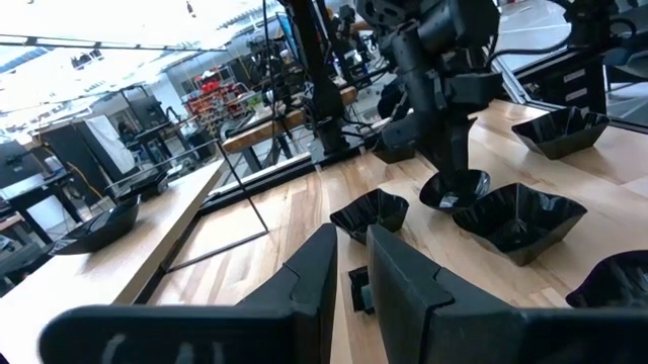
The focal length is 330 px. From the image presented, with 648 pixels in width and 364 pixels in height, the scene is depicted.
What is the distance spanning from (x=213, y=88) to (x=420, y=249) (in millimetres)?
4093

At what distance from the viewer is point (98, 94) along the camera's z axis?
409.6 centimetres

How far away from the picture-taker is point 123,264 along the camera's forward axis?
0.28 metres

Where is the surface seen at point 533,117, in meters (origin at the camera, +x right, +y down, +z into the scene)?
(0.357, -0.117, 0.562)

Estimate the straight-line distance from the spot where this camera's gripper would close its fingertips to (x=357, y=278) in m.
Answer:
0.26

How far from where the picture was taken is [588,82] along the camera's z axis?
0.79m

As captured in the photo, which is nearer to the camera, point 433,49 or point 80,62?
point 433,49

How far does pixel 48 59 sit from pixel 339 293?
5058mm

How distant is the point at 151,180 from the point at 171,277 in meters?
0.20

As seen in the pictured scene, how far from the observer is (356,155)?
74.8cm

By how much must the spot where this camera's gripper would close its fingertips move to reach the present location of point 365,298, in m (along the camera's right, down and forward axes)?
(0.029, 0.096, 0.222)

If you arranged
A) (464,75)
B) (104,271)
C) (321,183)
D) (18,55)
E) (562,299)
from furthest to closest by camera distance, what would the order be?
(18,55)
(321,183)
(464,75)
(104,271)
(562,299)

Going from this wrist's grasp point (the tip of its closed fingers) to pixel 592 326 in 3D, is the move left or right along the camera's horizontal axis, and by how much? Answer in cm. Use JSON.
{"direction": "right", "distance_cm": 1.9}

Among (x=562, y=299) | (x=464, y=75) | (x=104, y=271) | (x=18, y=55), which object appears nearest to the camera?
(x=562, y=299)

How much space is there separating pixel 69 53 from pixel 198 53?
4.869ft

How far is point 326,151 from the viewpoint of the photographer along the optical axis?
0.76 metres

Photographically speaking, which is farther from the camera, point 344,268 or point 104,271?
point 344,268

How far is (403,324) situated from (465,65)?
1.283 ft

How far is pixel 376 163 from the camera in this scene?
2.151ft

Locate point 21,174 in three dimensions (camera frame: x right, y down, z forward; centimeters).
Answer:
(-299.2, -10.9, 318.6)

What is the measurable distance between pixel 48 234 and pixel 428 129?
4.00 m

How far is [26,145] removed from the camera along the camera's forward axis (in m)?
3.21

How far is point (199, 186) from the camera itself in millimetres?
422

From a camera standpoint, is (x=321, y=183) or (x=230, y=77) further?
(x=230, y=77)

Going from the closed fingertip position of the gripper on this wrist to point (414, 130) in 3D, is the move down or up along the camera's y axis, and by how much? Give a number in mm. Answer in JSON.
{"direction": "up", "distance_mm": 82}

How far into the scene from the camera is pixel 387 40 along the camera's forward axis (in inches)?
16.86

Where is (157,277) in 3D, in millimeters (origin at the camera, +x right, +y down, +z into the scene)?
(-299, 163, 577)
